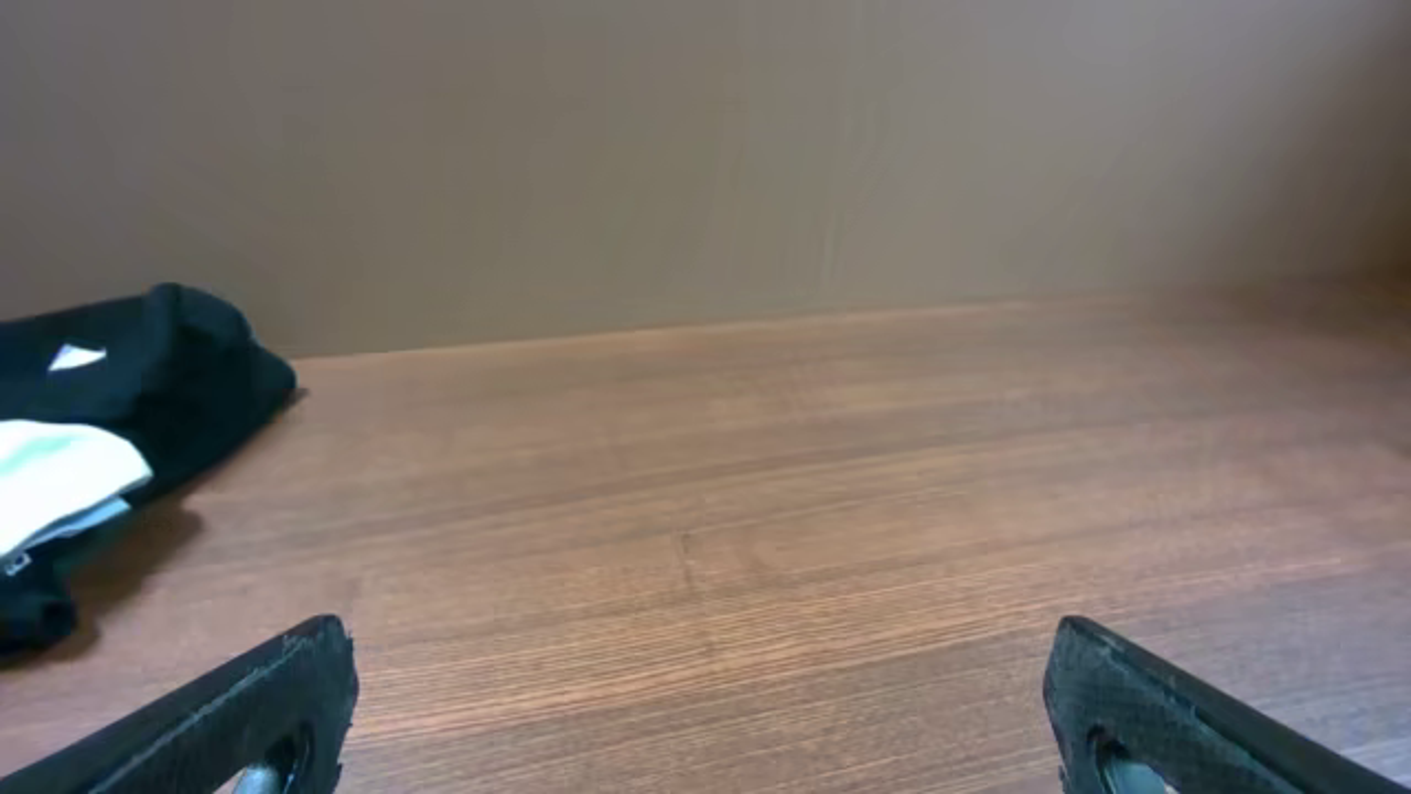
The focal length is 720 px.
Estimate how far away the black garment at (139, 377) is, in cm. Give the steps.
Physical span ≈ 15.0 cm
Edge pixels: (48, 316), (238, 444)
Span in pixels = √((238 − 48)² + (444 − 316)²) = 229 px
Distance = focal length × physical span / span in pixels = 720 × 15.0 / 229 = 47.2 cm
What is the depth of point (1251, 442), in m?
0.476
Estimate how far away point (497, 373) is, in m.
0.554
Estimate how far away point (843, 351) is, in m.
0.596
